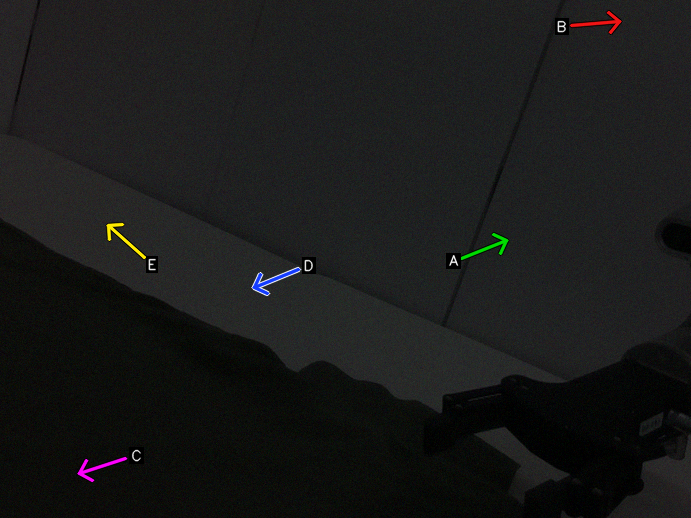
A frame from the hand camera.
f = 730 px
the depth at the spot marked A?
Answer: approximately 86.7 cm
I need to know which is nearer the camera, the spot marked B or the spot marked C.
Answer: the spot marked C
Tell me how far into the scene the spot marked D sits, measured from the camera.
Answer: approximately 79.0 cm
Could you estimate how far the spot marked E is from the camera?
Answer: approximately 84.4 cm
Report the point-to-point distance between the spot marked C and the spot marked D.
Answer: approximately 43.5 cm
